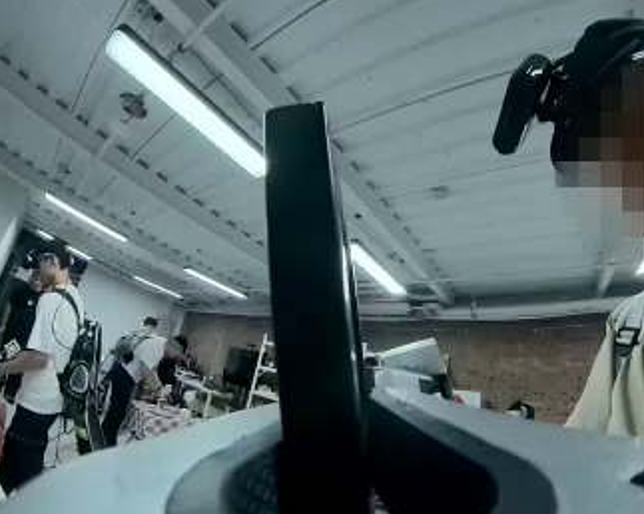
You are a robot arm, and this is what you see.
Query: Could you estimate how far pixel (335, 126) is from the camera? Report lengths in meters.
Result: 1.955 m.
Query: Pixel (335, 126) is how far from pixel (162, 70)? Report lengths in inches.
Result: 44.4 in.
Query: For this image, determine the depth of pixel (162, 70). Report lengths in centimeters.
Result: 134.8 cm.
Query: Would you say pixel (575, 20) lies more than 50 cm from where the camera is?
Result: Yes.
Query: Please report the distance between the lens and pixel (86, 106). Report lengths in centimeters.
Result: 220.1 cm.
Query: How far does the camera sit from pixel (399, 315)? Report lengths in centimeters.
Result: 419.6 cm.
